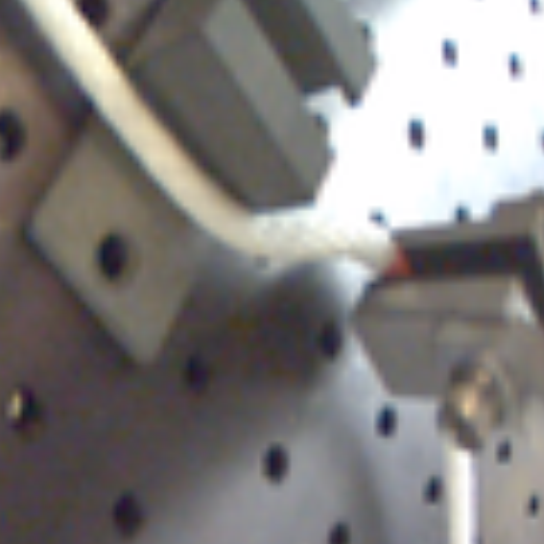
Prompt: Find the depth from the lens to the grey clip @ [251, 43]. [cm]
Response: 10.8cm

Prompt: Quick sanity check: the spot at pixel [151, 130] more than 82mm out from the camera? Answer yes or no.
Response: yes

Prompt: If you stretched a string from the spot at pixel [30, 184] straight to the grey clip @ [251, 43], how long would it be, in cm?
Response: 4.1cm

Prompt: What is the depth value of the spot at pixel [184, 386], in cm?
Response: 13.3cm

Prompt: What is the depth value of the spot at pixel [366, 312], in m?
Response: 0.133m

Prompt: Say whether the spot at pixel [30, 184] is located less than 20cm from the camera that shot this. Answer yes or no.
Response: yes

